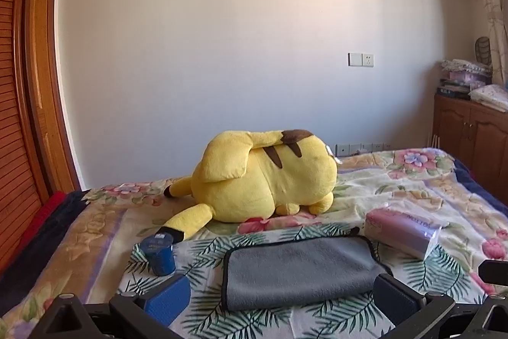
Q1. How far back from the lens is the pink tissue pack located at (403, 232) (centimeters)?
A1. About 52.8 centimeters from the camera.

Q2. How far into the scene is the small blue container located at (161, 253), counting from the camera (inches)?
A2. Approximately 18.8 inches.

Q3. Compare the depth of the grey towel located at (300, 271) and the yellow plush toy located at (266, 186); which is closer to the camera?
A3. That's the grey towel.

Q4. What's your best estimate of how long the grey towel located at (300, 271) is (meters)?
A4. 0.283 meters or so.

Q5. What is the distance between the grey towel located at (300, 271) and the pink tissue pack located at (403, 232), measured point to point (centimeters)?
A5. It comes to 21.9 centimeters.

